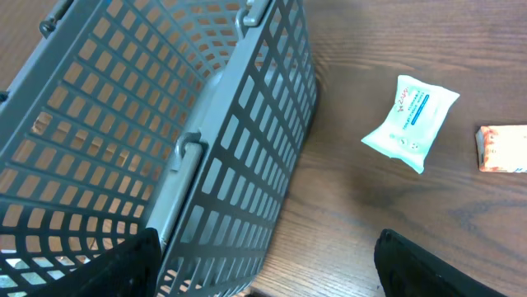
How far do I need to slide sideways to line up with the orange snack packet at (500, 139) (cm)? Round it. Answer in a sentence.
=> To line the gripper up with the orange snack packet at (500, 139), it needs to move 28 cm right.
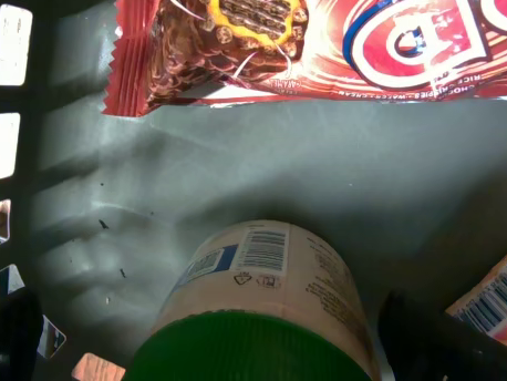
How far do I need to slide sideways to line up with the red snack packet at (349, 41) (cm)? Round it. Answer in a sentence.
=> To line the gripper up with the red snack packet at (349, 41), it needs to move 4 cm right.
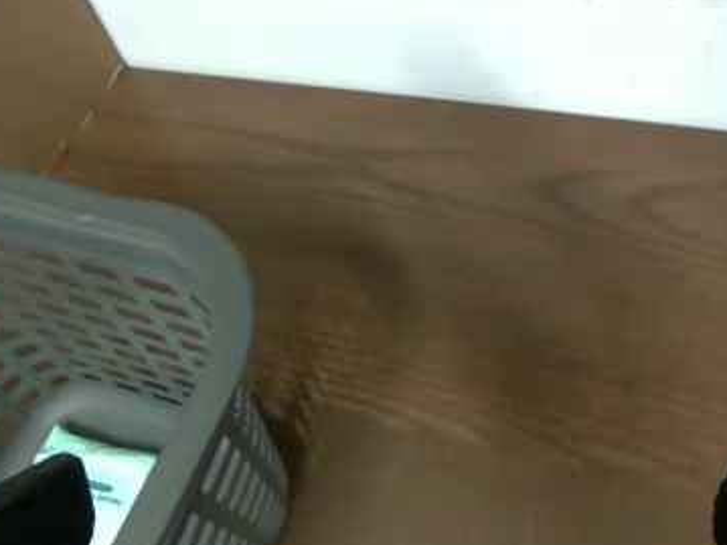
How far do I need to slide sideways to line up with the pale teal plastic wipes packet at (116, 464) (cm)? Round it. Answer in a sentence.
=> To line the gripper up with the pale teal plastic wipes packet at (116, 464), it needs to move 20 cm left.
